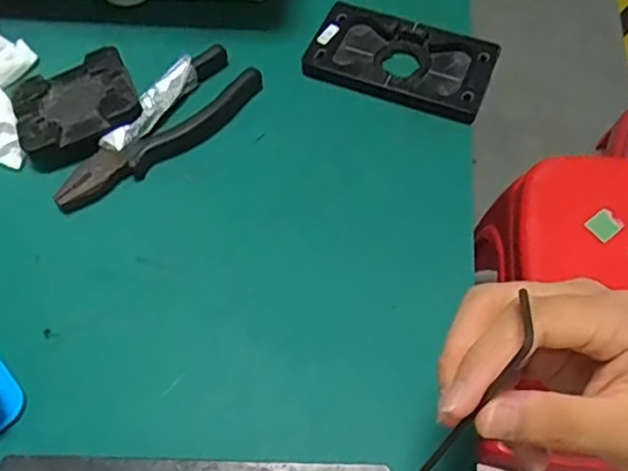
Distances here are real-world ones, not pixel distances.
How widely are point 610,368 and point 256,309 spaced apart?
19.6cm

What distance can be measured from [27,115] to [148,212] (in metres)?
0.108

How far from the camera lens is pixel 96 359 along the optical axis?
34.5cm

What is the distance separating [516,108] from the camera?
153.1cm

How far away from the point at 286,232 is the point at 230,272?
4.4 centimetres

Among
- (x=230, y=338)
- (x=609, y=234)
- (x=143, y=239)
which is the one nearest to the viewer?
(x=230, y=338)

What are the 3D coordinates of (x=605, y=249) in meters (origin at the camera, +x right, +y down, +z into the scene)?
(0.325, 0.015, 0.687)

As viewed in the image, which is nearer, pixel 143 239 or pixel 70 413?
pixel 70 413

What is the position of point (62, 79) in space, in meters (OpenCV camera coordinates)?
(-0.174, -0.108, 0.437)

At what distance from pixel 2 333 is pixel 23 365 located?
1.07 inches

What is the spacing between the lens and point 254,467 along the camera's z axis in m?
0.298

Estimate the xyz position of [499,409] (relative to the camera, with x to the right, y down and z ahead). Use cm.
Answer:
(6.2, 5.8, 20.8)

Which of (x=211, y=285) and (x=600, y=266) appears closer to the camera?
(x=211, y=285)

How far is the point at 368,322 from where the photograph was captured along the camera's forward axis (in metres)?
0.354

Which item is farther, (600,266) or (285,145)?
(600,266)

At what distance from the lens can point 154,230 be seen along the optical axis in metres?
0.392

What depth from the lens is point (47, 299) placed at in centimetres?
37.2

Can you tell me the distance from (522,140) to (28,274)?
1406 mm

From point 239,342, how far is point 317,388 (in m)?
0.051

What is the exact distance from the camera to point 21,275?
382 mm

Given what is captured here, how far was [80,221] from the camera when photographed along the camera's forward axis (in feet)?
1.299

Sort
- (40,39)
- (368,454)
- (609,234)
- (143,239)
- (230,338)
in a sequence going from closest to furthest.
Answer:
(368,454)
(230,338)
(143,239)
(40,39)
(609,234)

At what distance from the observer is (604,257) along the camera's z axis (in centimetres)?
69.1
